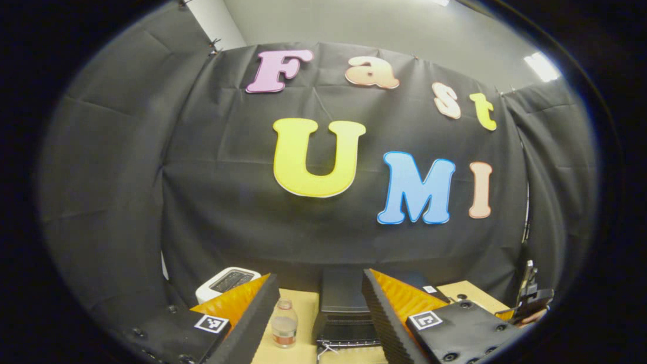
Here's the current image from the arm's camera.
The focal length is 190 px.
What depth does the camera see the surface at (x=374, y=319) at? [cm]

Somewhere near 8.8 cm.

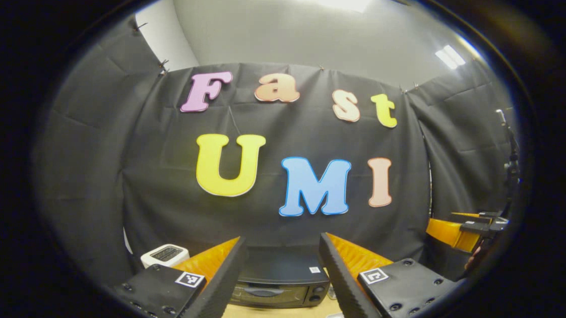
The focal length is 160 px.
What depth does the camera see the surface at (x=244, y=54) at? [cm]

Somewhere near 194.5 cm.

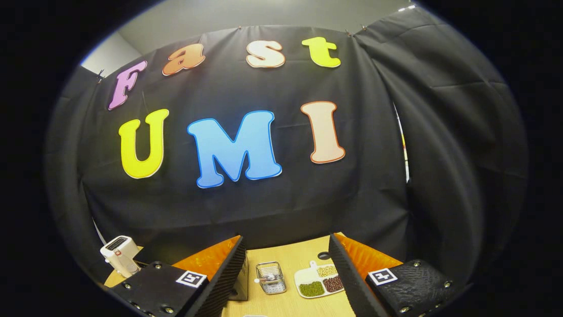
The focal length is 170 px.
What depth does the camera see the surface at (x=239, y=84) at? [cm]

Somewhere near 62.5 cm.

